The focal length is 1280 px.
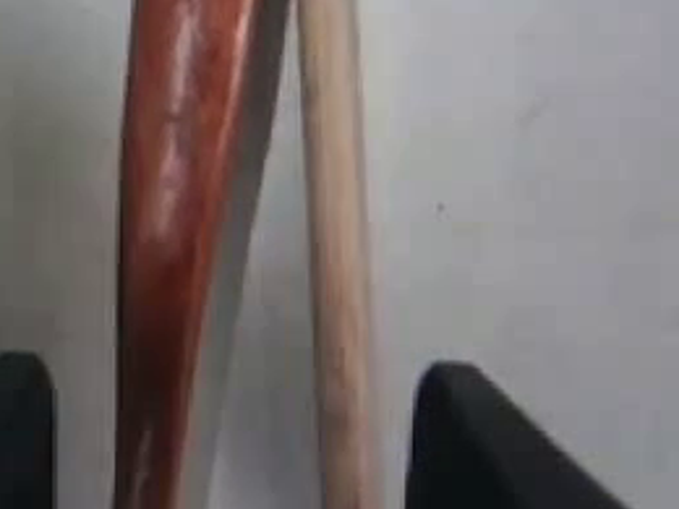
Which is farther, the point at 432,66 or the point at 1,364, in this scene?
the point at 432,66

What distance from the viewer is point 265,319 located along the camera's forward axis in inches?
6.20

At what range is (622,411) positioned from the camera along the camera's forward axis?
0.510 feet

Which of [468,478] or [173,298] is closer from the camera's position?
[468,478]

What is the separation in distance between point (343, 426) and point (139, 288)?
0.030 m

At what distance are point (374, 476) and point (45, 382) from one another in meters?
0.057

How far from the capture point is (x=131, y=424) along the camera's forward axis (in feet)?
0.492

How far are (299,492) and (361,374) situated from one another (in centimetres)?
1.7

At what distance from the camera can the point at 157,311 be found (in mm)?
147

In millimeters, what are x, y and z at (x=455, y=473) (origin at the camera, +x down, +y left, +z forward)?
(17, -9, 105)

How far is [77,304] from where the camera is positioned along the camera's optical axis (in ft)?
0.525

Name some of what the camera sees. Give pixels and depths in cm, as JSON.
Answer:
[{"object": "spoon", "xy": [197, 77], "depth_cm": 14.2}, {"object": "chopstick", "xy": [330, 77], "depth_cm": 15.1}]

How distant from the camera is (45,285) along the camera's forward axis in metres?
0.160

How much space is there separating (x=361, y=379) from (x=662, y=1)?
0.182ft

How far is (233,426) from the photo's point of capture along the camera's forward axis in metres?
0.160

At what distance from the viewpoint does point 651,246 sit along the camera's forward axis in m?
0.152

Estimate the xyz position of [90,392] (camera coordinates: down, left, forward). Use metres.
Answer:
(0.017, 0.031, 0.161)
